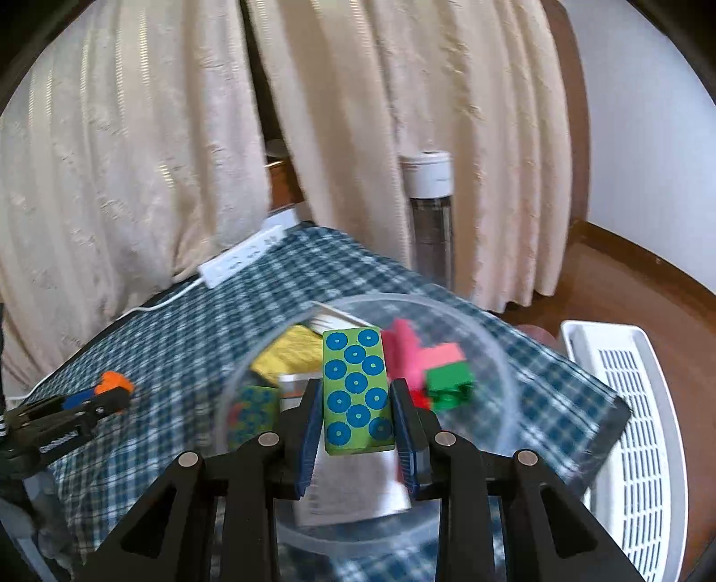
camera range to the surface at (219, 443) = 168 mm
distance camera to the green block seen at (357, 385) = 115 mm
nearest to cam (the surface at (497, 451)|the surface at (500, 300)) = The surface at (497, 451)
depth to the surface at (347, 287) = 351 mm
